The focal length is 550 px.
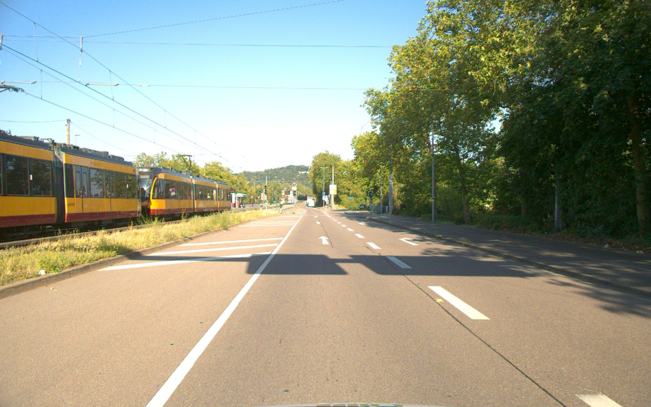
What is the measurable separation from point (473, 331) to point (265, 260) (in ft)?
27.8

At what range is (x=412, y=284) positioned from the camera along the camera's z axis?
34.7 ft

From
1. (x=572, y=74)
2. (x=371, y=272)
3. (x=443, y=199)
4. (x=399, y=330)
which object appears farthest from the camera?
(x=443, y=199)

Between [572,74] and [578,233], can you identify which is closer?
[572,74]

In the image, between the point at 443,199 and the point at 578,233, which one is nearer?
the point at 578,233

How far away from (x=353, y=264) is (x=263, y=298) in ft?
18.4

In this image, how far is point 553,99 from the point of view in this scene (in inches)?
661

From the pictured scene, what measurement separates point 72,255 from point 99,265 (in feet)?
2.22

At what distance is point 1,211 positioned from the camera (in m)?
18.6

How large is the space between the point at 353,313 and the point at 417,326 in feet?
3.59

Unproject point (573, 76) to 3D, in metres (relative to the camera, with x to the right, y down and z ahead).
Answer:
(6.88, -3.34, 15.52)

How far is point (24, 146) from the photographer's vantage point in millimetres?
20154

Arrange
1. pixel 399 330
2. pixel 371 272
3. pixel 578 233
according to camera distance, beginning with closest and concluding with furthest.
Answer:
pixel 399 330
pixel 371 272
pixel 578 233

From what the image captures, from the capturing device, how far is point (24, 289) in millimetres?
8650

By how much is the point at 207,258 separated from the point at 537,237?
48.6 ft

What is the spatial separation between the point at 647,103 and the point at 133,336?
54.9ft

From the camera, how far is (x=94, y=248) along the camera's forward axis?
13317 mm

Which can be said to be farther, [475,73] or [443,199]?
[443,199]

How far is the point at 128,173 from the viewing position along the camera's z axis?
31.6m

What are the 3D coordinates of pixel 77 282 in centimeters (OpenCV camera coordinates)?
(-459, 143, 993)

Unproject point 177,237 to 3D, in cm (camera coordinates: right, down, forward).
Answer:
(-541, 126, 1938)

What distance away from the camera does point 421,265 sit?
13971 millimetres

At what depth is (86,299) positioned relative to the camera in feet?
26.9
